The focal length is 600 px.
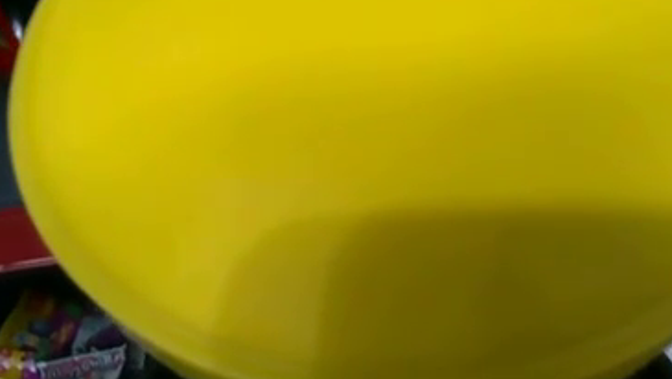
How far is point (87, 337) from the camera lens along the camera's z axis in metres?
0.771

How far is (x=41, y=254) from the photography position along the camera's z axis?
1.221 feet

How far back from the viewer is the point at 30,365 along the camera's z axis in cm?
74.8

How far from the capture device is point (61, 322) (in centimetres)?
79.6
